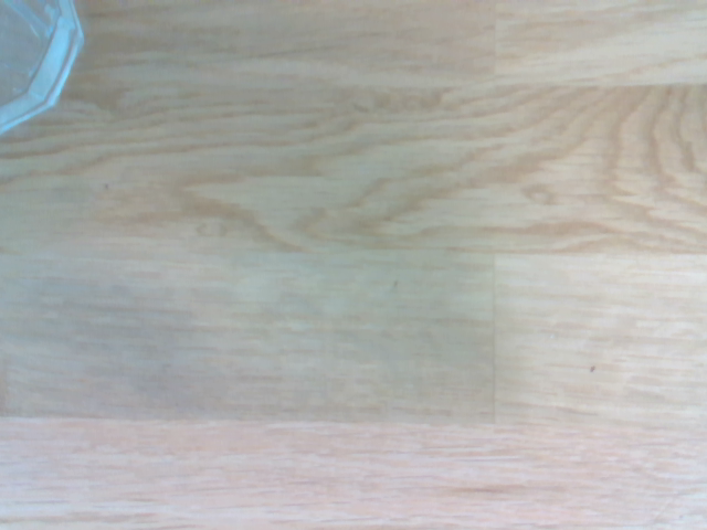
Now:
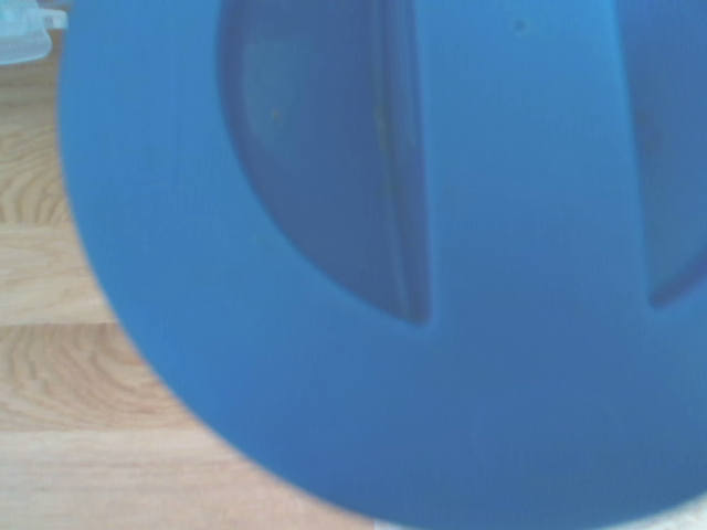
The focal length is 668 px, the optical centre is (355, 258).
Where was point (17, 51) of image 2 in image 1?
out of view
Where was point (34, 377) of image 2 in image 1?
[691, 168]
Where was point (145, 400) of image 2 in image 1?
out of view
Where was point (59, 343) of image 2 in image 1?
out of view
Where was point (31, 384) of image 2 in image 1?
[687, 180]
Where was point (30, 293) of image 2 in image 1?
[677, 33]
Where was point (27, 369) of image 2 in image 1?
[678, 155]
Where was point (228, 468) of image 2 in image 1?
out of view
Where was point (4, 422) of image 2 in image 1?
[646, 237]
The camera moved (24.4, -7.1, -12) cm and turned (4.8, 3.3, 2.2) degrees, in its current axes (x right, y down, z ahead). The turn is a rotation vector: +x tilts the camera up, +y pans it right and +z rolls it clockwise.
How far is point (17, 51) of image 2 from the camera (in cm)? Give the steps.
In image 1: out of view, so can't triangulate
Depth ~ 31.2 cm
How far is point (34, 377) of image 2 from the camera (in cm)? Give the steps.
In image 1: (691, 168)
Lens distortion: small
Without the rotation = (691, 168) rotated by (-4.8, -3.3, -2.2) degrees = (639, 214)
Disparity in x = 639 - 34 = 605 px
Pixels from centre = 639 - 355 = 284 px
Depth = (focal length * move right - pixels from centre * move ahead) / disparity = (668 * 24.4 - 284 * (-12)) / 605 = (16299.2 - (-3408)) / 605 = 19707.2 / 605 = 32.6 cm
